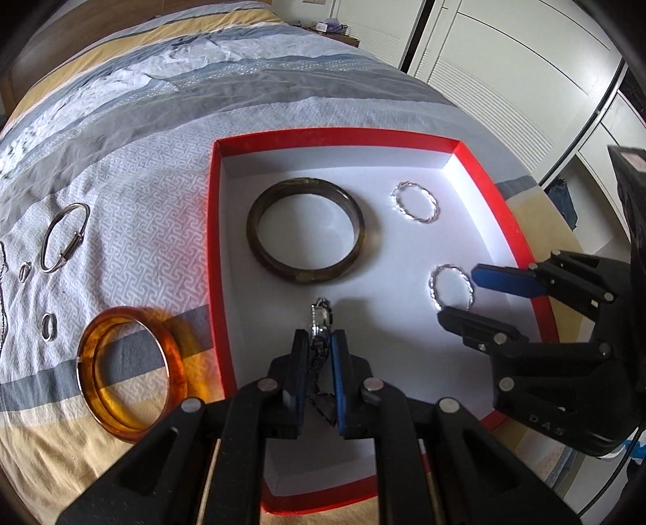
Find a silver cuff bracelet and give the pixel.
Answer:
(65, 236)

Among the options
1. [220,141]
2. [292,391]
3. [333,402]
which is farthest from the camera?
[220,141]

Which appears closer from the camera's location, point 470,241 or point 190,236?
point 190,236

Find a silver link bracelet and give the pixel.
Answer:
(321, 319)

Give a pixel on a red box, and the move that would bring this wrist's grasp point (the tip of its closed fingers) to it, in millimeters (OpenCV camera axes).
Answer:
(214, 226), offset (-49, -56, -22)

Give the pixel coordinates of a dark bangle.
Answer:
(259,246)

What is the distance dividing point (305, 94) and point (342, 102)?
44 millimetres

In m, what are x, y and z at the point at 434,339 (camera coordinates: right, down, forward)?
(0.071, 0.042, 0.139)

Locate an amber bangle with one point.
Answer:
(129,372)

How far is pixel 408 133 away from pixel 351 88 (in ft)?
0.589

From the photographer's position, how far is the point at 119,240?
0.126m

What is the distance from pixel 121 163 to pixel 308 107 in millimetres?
193

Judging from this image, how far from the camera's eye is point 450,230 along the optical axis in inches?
6.99

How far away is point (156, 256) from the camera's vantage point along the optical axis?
0.413 ft

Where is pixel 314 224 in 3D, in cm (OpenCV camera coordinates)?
(-0.3, -3.0, 15.7)

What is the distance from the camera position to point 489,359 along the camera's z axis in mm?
137

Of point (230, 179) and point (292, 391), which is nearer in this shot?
point (292, 391)

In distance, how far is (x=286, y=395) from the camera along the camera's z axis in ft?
0.233

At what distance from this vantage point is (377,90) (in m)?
0.286

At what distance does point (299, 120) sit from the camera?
0.670 feet

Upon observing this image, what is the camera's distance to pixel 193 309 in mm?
118

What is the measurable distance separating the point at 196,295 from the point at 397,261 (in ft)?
0.406
